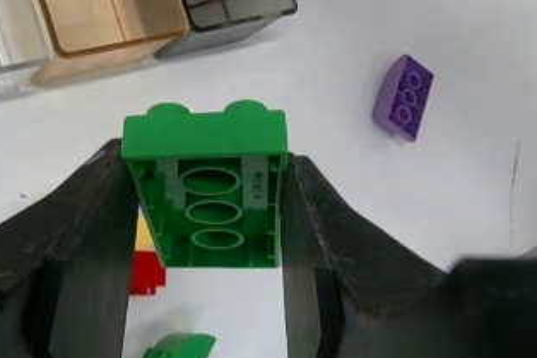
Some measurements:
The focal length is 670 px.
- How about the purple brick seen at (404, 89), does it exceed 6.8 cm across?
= no
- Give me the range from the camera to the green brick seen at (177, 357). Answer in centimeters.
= 36.1
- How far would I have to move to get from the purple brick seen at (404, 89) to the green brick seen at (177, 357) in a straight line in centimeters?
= 26.3
